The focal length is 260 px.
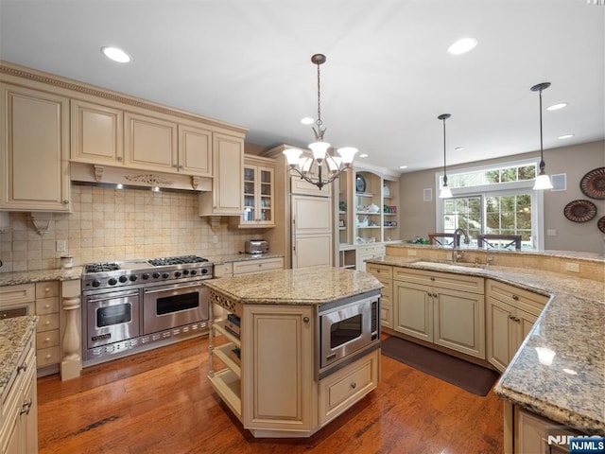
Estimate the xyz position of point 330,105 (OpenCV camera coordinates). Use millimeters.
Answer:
(300, -1306, 2848)

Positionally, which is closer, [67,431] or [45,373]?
[67,431]

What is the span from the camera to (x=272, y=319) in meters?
1.64

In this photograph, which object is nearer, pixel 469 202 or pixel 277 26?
pixel 277 26

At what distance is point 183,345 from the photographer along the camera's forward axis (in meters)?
3.02

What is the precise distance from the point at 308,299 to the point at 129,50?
7.23 feet

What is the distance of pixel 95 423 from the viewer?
185 centimetres

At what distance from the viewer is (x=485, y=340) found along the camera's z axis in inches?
98.6

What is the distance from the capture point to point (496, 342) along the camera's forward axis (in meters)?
2.38

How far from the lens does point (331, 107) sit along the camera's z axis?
2.89 metres

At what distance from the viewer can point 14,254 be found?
254 centimetres

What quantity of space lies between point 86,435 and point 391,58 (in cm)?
341

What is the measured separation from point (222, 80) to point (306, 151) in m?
1.80

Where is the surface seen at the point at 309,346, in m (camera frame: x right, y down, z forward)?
(0.04, 0.74, 1.63)

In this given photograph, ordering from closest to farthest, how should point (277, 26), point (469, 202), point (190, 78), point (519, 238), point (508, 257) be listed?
point (277, 26) → point (190, 78) → point (508, 257) → point (519, 238) → point (469, 202)

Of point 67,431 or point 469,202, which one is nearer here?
point 67,431

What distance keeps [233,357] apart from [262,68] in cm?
227

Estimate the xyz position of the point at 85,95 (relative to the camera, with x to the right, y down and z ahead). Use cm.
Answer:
(-204, -124, 250)

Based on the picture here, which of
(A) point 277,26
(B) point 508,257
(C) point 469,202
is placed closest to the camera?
(A) point 277,26

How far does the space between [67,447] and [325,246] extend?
333 centimetres

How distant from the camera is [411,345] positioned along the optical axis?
9.86 ft

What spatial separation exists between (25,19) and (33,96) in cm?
89

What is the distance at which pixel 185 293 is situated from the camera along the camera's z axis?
3.08 metres
